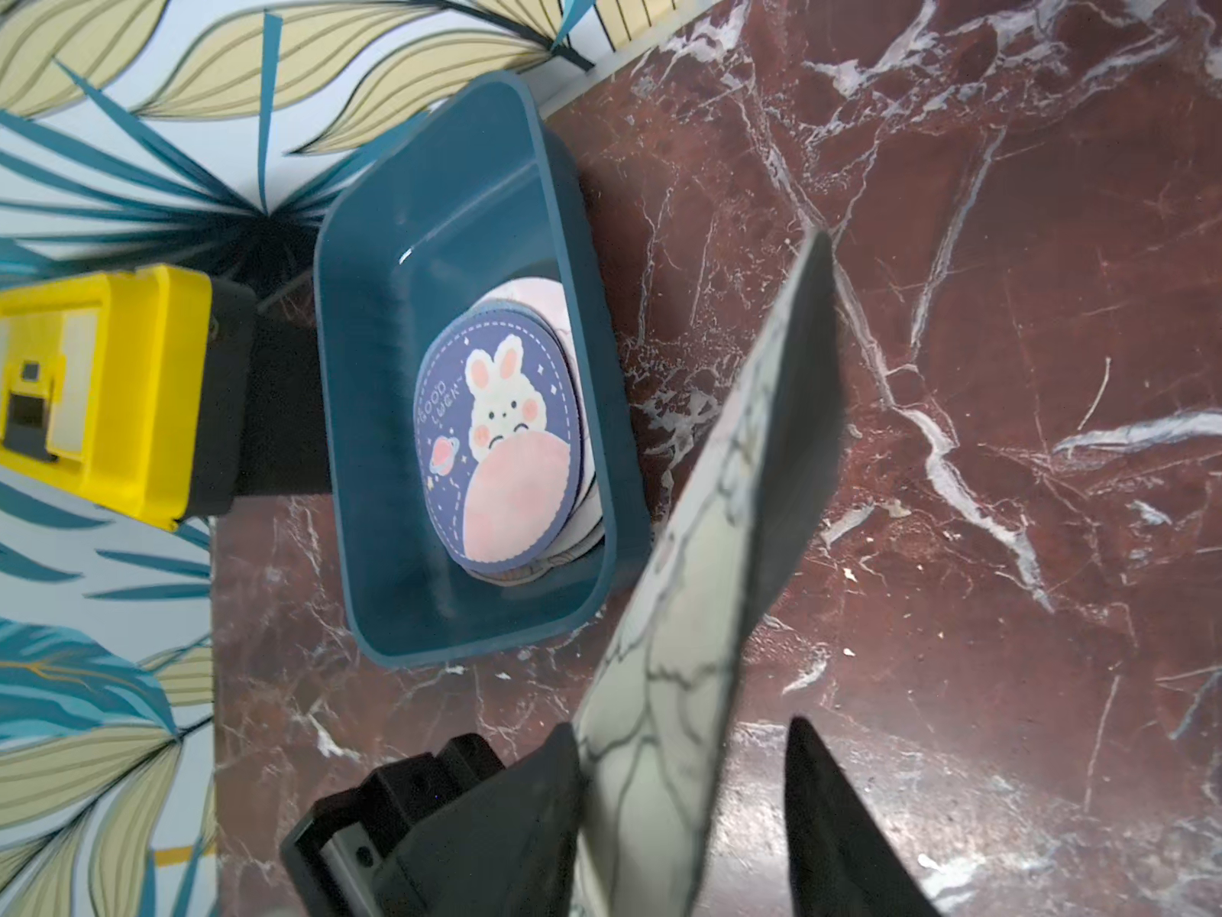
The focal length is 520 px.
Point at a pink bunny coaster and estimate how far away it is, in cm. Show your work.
Pixel: (500, 441)
Opposite edges: (482, 308), (515, 566)
Span in the image = √((515 - 482)² + (566 - 308)²) = 260 px
True span ≈ 18.0 cm
Distance from the camera = focal length · true span / span in the image = 520 · 18.0 / 260 = 36.0 cm
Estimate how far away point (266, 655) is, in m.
0.559
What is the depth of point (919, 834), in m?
0.269
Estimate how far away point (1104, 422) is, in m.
0.245
